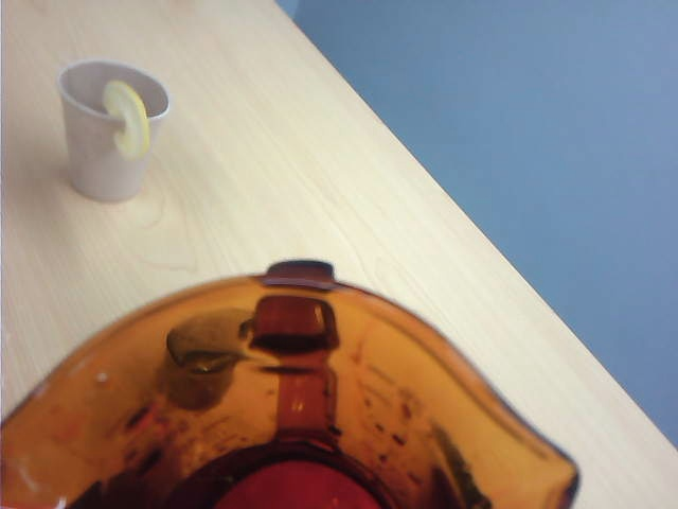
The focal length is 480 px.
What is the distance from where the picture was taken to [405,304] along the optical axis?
0.477 meters

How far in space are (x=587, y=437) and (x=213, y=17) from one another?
71.1 cm

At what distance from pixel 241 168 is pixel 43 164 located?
17.7cm

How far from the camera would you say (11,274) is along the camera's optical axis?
328 mm

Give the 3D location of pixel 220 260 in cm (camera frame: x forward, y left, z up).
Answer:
(41.5, 10.7, -0.6)

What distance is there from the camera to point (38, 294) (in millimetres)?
328

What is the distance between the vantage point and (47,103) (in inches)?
17.61

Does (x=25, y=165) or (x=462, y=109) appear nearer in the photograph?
(x=25, y=165)

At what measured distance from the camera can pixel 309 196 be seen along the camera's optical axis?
52.5 cm

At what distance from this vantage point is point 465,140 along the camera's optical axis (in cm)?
66.6

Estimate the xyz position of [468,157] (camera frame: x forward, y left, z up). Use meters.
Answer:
(0.668, -0.171, 0.132)

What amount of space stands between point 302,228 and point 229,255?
9.0cm

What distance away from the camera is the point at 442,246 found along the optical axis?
57.3 centimetres

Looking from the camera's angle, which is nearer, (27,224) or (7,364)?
(7,364)

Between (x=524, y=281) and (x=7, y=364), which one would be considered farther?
(x=524, y=281)

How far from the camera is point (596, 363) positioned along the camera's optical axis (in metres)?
0.552

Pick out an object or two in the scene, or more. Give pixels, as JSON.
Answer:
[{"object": "grenadine", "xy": [281, 493]}]

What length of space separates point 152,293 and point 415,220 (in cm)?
32.7
